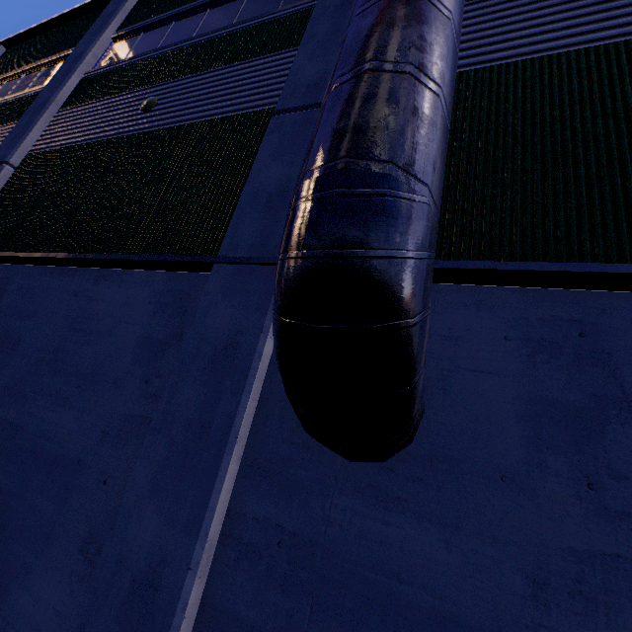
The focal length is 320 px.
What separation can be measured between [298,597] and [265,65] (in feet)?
23.9

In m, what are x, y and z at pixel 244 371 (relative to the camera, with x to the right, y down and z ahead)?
(-0.67, 0.52, 2.96)

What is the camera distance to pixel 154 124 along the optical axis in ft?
19.8

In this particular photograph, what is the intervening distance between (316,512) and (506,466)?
1.44 m

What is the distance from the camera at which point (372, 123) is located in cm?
183

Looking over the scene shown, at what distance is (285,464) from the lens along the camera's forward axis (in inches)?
107

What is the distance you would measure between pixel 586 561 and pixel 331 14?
7.27m

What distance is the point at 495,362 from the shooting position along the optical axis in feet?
8.21

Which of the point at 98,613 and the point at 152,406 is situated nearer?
the point at 98,613

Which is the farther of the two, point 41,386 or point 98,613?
point 41,386

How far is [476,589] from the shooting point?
2.02 metres

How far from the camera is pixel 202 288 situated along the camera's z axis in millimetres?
3873

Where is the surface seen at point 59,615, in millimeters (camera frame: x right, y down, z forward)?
(-2286, 2673, 2818)

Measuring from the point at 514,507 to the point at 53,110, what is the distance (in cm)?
1183

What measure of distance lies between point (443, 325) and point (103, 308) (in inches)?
171

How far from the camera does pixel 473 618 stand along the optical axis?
1968 mm

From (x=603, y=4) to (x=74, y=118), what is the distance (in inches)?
390

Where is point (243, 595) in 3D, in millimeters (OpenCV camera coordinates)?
(-556, 2144, 2420)

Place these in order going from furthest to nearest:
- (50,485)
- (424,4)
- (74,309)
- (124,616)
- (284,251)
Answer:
(74,309) → (50,485) → (124,616) → (424,4) → (284,251)

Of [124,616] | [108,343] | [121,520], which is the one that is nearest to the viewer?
[124,616]

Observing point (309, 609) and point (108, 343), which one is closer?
point (309, 609)

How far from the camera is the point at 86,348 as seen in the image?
412cm

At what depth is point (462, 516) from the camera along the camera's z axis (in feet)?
7.16
